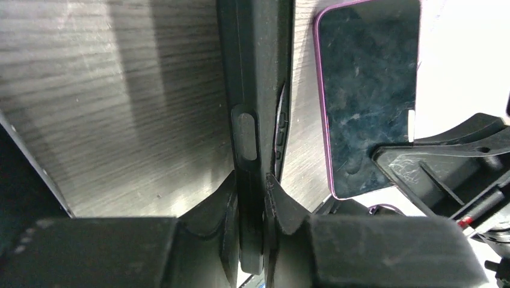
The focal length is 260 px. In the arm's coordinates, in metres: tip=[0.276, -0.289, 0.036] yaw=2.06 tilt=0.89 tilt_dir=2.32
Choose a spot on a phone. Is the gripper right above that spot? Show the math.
Phone: pixel (365, 29)
Going straight down, the gripper lands at: (224, 161)
Error right in the image ≈ 0.106 m
Error up in the image ≈ 0.061 m
Image right, in the arm's axes = (cos(yaw), sin(yaw)) = (cos(2.06), sin(2.06)) = (-0.470, 0.883)
Image up, in the arm's axes = (-sin(yaw), cos(yaw)) = (-0.883, -0.470)
Move = error right * image right + error up * image up = 0.106 * (-0.470, 0.883) + 0.061 * (-0.883, -0.470) = (-0.104, 0.065) m
Target = tip + move = (0.276, -0.289) + (-0.104, 0.065) = (0.172, -0.224) m
Length of the move = sqrt((-0.104)^2 + 0.065^2) = 0.123 m
Lined up (within 0.02 m)? 0.123 >= 0.02, so no
